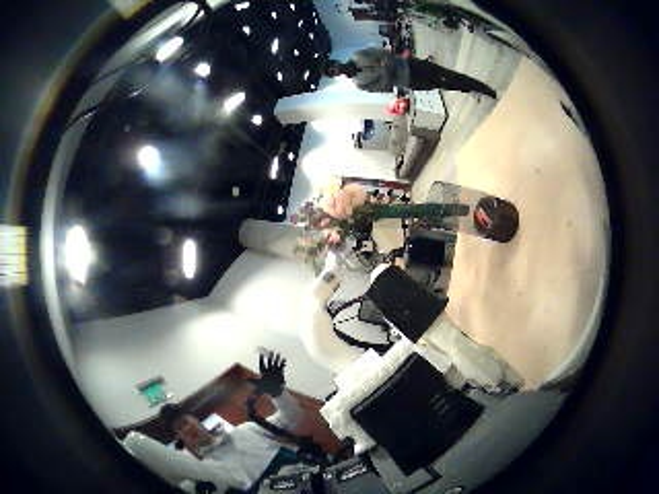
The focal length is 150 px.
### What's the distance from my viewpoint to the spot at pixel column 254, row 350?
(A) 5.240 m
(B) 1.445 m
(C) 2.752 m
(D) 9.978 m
B

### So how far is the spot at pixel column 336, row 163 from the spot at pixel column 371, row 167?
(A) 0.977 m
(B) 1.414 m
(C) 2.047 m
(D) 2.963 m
A

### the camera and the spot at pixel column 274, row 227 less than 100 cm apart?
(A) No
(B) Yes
A

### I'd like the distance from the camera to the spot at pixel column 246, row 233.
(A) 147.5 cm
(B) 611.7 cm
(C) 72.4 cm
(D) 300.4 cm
D

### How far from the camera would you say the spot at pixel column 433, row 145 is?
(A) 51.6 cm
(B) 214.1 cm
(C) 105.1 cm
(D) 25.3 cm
B

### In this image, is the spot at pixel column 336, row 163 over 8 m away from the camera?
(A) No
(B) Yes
A

